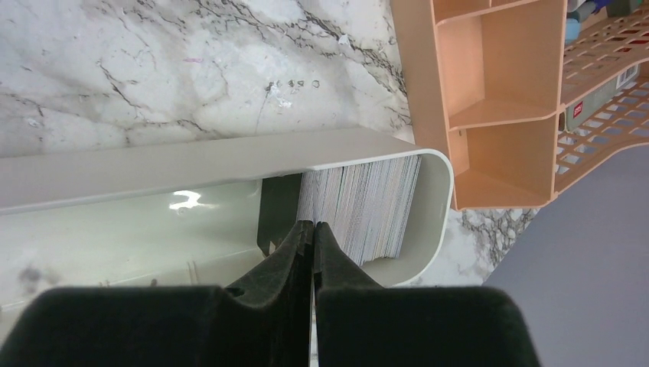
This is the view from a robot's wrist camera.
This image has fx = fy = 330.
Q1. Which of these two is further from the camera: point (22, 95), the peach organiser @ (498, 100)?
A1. The peach organiser @ (498, 100).

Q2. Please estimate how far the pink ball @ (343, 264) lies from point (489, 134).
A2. Pink ball not found.

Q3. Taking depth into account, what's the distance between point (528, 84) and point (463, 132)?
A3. 8.6 cm.

